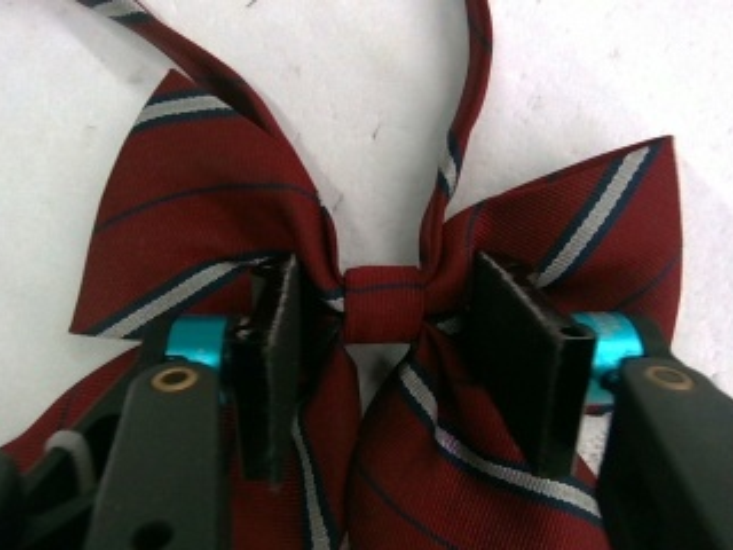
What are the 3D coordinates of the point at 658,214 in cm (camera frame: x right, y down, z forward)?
(5.0, -1.0, 8.9)

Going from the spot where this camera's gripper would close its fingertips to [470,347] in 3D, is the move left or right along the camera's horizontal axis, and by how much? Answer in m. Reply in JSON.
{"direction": "right", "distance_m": 0.017}

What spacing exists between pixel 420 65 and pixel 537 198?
51mm

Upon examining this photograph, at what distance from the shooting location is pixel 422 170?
11.8cm

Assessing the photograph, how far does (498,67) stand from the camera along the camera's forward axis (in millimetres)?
121

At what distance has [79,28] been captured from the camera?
0.372ft

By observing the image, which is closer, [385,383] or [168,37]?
[385,383]

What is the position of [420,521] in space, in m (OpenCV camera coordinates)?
(0.009, 0.041, 0.083)

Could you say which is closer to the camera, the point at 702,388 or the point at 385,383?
the point at 702,388

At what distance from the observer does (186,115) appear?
88 mm

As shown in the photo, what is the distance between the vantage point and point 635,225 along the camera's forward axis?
0.089 meters

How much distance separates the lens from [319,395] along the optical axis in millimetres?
85

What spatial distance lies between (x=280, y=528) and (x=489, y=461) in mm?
37

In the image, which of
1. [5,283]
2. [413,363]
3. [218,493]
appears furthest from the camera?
[5,283]

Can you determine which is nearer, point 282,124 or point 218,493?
point 218,493

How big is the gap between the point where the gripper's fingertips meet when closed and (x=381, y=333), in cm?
2.5

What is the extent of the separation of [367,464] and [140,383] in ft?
0.137

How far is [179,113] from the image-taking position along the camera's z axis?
0.290 feet

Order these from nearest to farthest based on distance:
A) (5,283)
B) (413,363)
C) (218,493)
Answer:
(218,493) < (413,363) < (5,283)

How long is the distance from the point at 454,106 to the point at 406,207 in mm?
27

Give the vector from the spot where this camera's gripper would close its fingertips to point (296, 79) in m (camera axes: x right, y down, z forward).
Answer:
(-0.019, -0.053, 0.004)

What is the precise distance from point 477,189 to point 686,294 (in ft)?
0.179

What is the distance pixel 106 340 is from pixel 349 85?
8.0cm

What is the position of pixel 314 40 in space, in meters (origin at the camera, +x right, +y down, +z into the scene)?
(-0.012, -0.056, 0.118)

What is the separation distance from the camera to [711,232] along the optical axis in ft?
0.401

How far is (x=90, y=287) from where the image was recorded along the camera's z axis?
0.296 ft

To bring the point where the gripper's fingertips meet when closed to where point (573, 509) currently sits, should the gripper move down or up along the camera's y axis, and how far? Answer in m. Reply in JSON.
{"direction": "down", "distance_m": 0.033}
